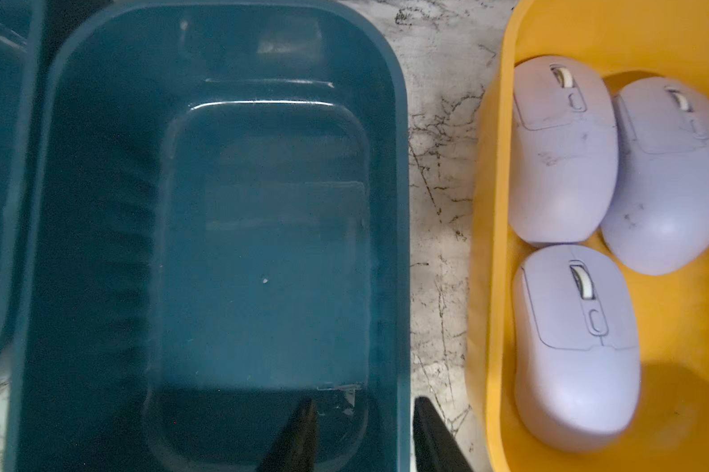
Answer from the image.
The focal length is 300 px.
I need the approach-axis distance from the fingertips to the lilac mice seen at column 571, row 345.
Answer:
5.5 cm.
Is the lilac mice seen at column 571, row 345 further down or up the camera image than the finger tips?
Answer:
Up.
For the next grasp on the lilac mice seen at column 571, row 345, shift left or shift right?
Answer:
Right.
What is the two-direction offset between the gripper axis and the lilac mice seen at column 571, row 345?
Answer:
Right by 10.3 cm, down by 2.1 cm.
